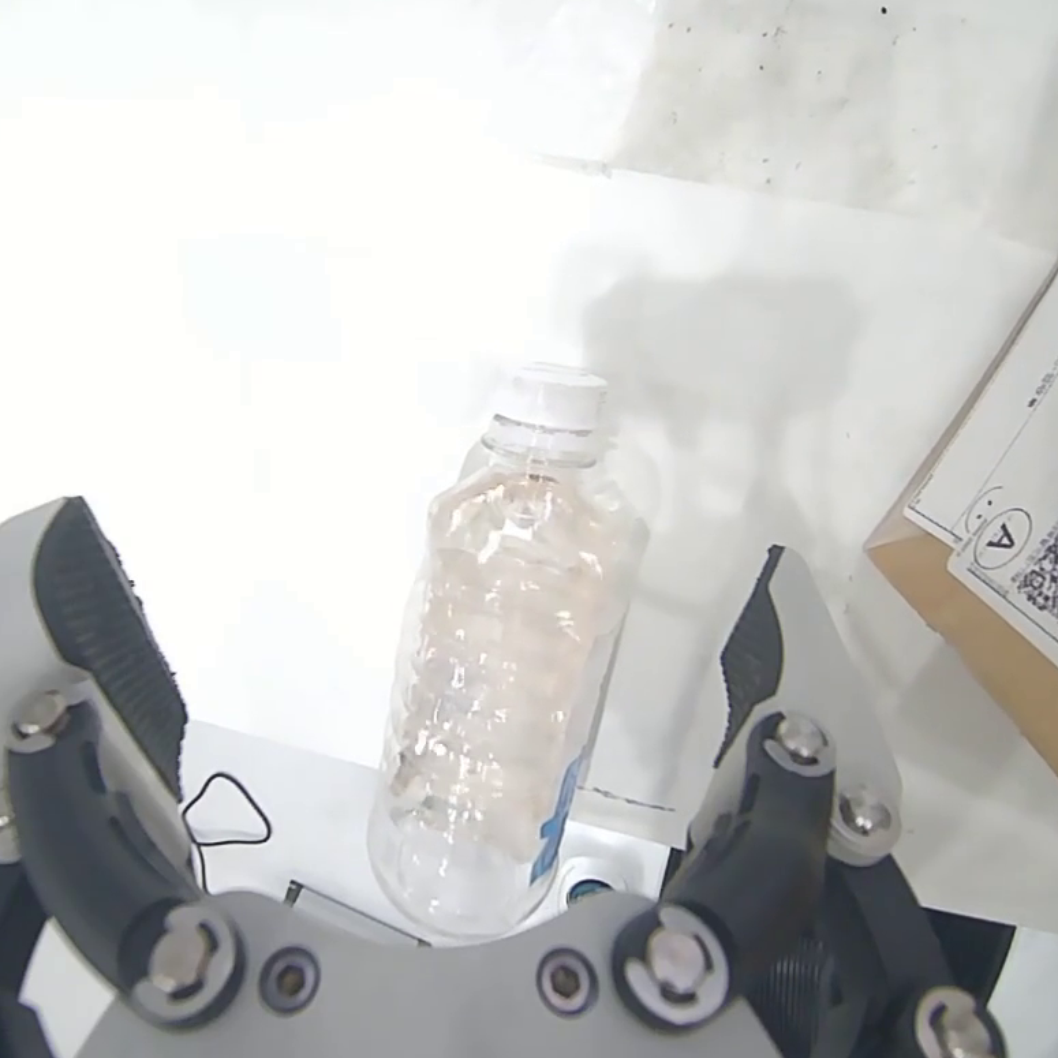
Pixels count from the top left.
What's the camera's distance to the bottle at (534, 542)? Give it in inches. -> 7.1 inches
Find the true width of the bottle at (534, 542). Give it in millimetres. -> 61 millimetres
